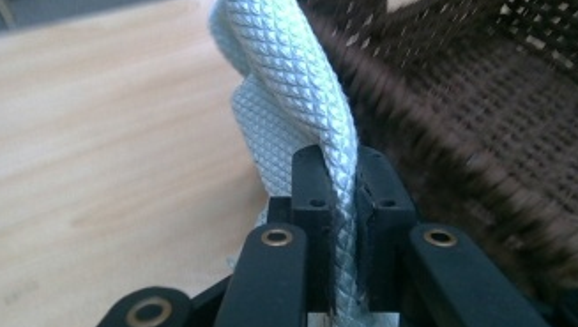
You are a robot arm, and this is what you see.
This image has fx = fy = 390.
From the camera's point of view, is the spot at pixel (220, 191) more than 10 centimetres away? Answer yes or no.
Yes
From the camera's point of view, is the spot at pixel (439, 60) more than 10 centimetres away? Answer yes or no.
Yes
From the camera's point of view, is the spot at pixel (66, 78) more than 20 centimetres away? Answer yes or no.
Yes
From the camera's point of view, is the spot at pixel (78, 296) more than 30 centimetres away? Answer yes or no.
No
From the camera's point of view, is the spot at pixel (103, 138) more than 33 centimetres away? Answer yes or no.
No
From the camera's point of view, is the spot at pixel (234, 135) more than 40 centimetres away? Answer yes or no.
No
